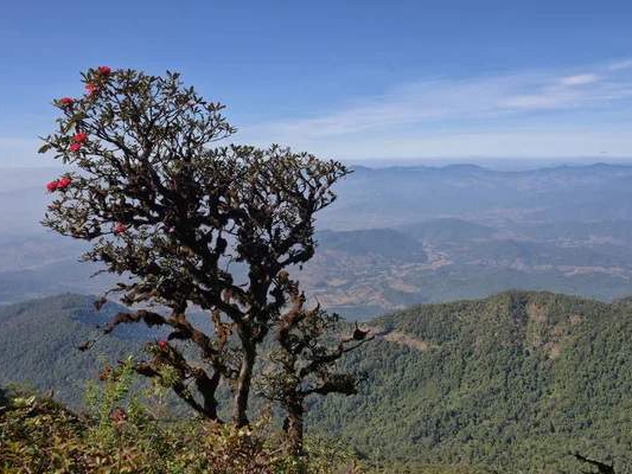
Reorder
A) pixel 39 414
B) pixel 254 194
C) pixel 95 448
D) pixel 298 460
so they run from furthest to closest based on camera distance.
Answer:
1. pixel 254 194
2. pixel 298 460
3. pixel 39 414
4. pixel 95 448

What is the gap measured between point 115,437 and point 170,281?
3748 millimetres

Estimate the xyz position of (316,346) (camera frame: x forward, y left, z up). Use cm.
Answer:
(1265, 1, -306)

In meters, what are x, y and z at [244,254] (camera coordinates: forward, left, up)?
(10.94, 1.73, -0.42)

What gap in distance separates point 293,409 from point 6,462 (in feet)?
27.7

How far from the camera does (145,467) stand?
497 cm

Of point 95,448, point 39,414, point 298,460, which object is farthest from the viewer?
point 298,460

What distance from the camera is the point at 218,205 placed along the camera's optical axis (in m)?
10.5

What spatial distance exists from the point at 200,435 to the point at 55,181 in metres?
5.75

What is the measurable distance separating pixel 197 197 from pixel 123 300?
2737mm

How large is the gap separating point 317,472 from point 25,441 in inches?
174

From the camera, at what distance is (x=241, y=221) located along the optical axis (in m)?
11.0

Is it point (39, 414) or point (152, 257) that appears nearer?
point (39, 414)

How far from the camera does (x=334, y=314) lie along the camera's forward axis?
12.6 m

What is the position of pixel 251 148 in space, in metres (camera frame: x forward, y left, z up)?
(10.88, 1.55, 2.13)

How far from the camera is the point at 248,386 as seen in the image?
10.4 metres

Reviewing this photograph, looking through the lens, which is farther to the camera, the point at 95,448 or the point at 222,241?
the point at 222,241

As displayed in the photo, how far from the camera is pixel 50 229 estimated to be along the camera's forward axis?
9.22m

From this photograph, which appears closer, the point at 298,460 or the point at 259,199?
the point at 298,460

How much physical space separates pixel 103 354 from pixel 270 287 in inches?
215

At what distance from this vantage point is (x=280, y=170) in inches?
460

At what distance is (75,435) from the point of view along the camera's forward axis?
215 inches

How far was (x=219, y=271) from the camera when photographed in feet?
33.0
